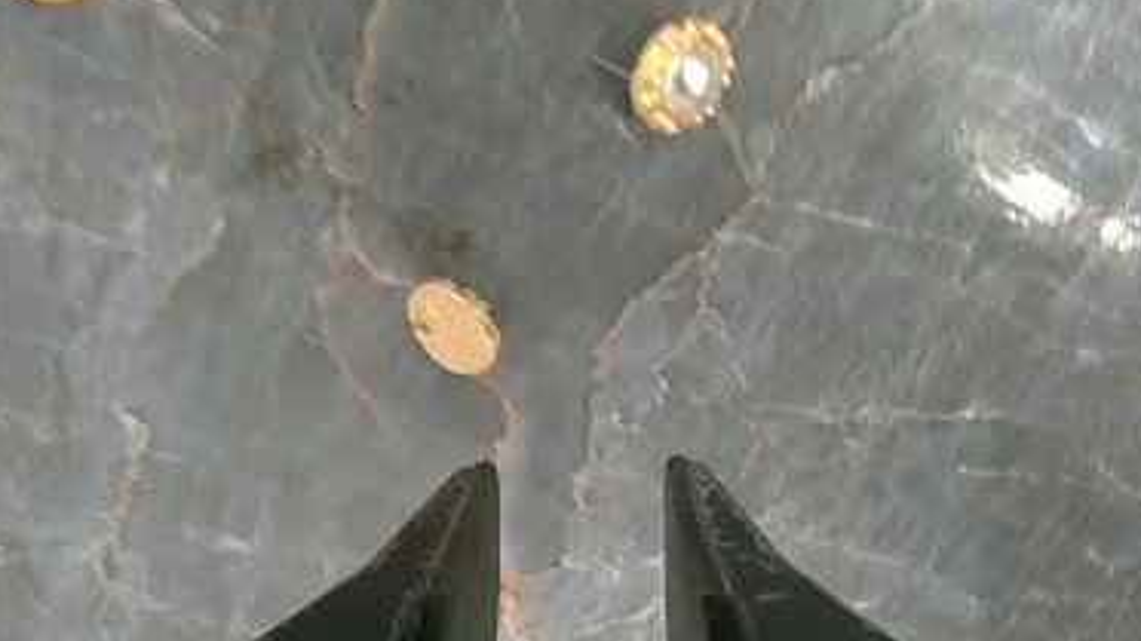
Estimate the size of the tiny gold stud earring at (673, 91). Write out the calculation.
Real size ~ 1.5 cm
Edges: (655, 130), (708, 23)
Size in the image = sqrt((708 - 655)**2 + (130 - 23)**2) = 119 px
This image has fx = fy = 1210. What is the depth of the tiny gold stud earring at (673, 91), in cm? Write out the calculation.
Distance = focal length * real size / size in the image = 1210 * 1.5 / 119 = 15.3 cm
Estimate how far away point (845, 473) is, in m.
0.182
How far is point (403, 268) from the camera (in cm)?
17.6
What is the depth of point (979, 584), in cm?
18.8
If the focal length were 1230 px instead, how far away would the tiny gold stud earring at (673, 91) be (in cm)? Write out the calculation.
Distance = focal length * real size / size in the image = 1230 * 1.5 / 119 = 15.5 cm
